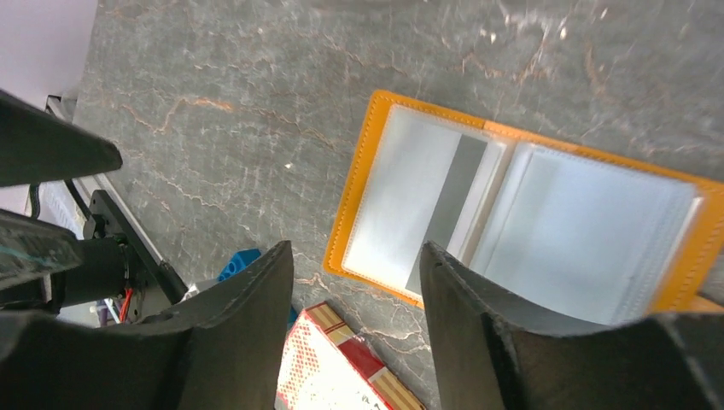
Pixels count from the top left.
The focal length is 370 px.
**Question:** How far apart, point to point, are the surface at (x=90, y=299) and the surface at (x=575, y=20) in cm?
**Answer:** 43.5 cm

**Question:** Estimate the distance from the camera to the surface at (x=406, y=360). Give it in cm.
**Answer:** 21.4 cm

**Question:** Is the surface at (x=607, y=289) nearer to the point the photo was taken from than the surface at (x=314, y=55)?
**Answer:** yep

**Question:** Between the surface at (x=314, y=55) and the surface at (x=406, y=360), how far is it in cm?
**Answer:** 20.2 cm

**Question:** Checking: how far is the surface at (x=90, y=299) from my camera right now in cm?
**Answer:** 35.0 cm

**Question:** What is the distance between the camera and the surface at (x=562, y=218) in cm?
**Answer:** 15.8 cm

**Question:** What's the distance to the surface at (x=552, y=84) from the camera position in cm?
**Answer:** 16.8 cm

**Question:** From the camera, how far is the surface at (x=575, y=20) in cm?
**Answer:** 16.3 cm

